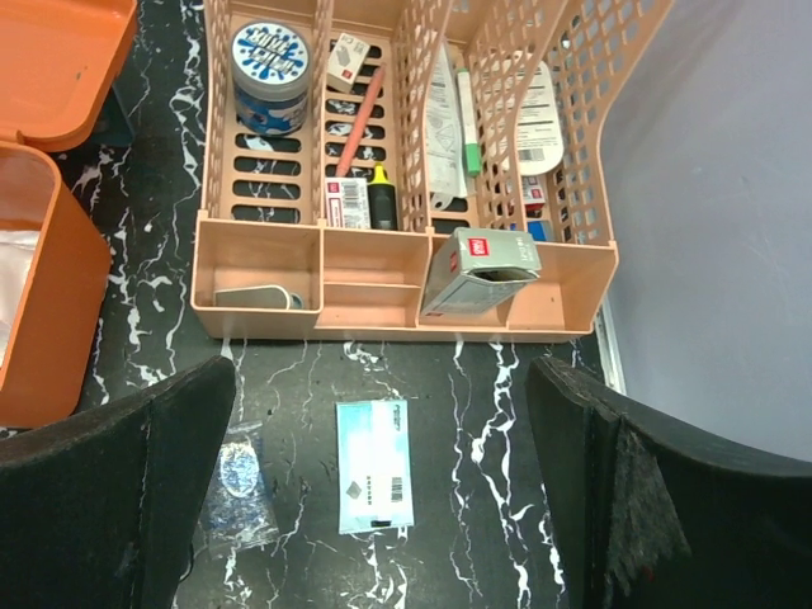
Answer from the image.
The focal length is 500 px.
Question: Estimate depth: the blue-lidded jar at [269, 53].
Answer: roughly 395 mm

Question: to reach the blue-lidded jar at [269, 53] do the jaws go right? Write 1 for yes and 0 for no.
Answer: 0

